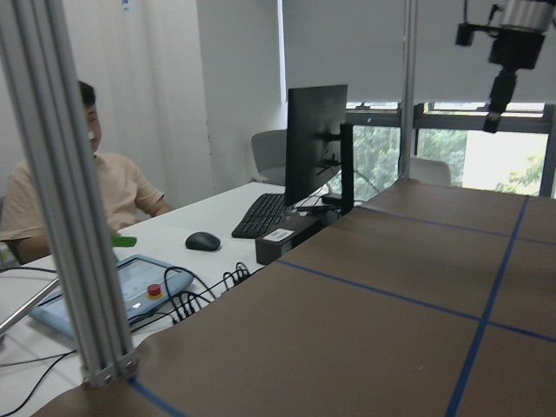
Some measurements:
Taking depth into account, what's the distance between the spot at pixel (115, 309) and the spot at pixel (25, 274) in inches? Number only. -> 30.1
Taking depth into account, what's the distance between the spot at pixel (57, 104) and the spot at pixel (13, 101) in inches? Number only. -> 1.6
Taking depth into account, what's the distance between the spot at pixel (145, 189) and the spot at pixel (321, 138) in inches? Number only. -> 38.5
